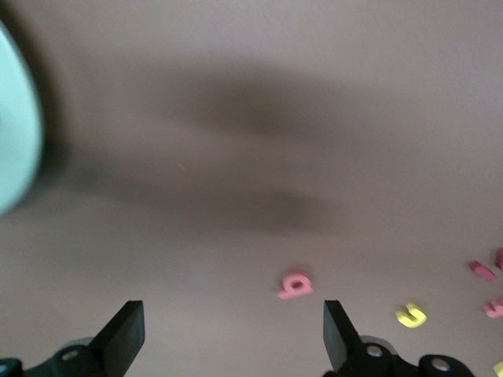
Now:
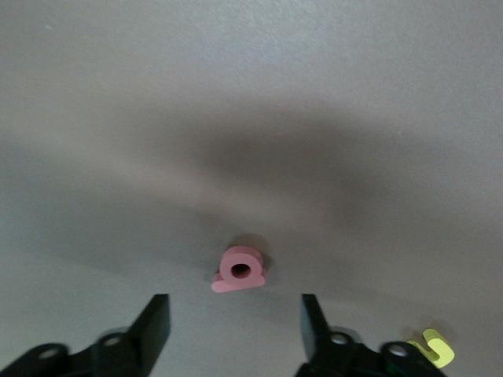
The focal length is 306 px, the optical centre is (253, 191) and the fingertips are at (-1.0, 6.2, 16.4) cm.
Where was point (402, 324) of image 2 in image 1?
[394, 302]
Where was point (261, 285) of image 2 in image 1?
[311, 293]
